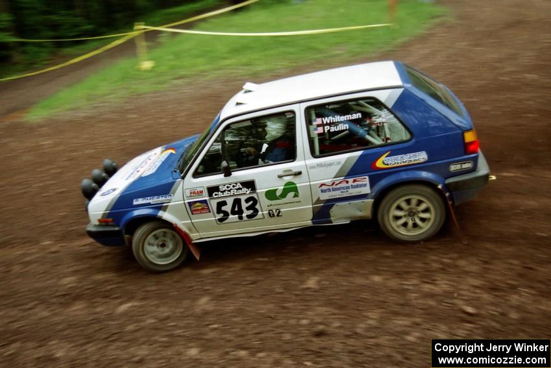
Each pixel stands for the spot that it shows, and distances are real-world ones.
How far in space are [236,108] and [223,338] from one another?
7.70ft

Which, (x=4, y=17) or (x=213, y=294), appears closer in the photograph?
(x=213, y=294)

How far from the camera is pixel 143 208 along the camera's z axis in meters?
5.71

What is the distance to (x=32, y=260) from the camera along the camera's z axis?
6711 millimetres

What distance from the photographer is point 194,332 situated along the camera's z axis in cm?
491

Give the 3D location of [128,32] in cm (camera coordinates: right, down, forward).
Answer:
(-515, -529, 1836)

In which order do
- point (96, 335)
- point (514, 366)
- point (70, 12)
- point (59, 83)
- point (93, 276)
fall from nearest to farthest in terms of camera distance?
point (514, 366)
point (96, 335)
point (93, 276)
point (59, 83)
point (70, 12)

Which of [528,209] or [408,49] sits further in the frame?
[408,49]

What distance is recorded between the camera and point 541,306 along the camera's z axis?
4449 millimetres

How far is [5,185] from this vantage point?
8.95m

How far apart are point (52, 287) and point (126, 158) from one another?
348 centimetres

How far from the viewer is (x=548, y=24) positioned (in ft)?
38.7

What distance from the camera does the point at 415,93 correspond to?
5.20 metres

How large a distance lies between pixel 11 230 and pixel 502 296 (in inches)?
253

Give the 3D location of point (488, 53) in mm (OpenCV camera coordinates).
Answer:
(4404, -2695, 10883)

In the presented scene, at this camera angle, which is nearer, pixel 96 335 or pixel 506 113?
pixel 96 335

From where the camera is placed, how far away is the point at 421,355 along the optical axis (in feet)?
13.7

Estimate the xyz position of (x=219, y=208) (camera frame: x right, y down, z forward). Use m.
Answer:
(-0.60, 0.26, 5.64)

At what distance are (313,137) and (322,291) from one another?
154 centimetres

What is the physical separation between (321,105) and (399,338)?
2.35 m

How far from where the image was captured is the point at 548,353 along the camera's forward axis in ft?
13.3

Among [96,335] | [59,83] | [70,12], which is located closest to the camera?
[96,335]

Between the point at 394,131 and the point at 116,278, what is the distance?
3.55 m
